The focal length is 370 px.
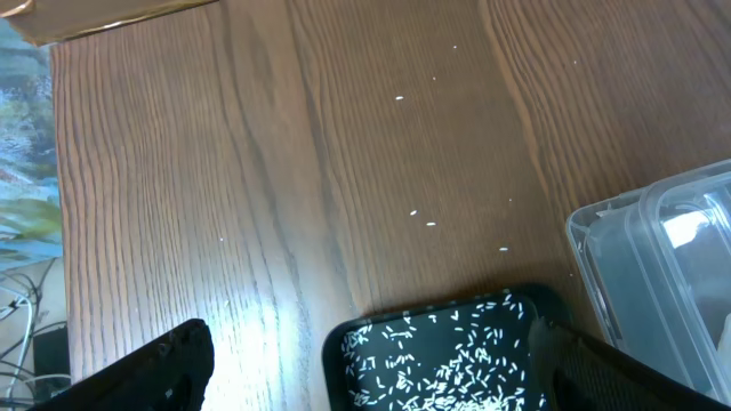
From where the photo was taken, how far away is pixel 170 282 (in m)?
0.338

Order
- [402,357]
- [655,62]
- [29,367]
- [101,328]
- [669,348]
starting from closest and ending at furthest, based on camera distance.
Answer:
[669,348] → [402,357] → [101,328] → [655,62] → [29,367]

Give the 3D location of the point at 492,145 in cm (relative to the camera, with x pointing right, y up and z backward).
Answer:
(11.7, 5.7, -34.8)

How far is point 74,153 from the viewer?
37.2 centimetres

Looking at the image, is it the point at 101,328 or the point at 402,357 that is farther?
the point at 101,328

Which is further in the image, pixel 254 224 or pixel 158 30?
pixel 158 30

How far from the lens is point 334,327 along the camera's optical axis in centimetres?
32.2

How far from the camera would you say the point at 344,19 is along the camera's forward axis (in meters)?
0.386

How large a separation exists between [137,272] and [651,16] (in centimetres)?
55.8

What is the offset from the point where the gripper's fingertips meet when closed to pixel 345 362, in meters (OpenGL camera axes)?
(-0.018, -0.098, -0.216)

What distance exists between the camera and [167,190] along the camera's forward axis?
1.173 ft

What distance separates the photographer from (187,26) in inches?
15.57

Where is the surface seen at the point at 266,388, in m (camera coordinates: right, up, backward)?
(-0.086, -0.155, -0.314)

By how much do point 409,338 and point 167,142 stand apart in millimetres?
299

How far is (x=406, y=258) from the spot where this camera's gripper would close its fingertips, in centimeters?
23.8

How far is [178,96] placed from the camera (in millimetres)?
379

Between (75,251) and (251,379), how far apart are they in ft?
0.689

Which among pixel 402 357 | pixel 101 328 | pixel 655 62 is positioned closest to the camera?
pixel 402 357

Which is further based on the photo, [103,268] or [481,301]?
[103,268]

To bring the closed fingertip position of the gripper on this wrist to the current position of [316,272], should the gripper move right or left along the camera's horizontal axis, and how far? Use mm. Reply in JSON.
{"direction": "left", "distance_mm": 45}

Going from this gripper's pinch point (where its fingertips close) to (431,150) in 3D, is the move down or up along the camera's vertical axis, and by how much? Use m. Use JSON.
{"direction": "up", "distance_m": 0.087}

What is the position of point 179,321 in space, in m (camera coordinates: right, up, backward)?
(-0.169, -0.103, -0.330)

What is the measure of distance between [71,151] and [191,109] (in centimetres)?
12.9

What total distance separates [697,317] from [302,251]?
27.9cm

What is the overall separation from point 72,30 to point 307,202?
0.328 meters

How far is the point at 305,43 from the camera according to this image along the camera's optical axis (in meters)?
0.383

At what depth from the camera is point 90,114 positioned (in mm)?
380
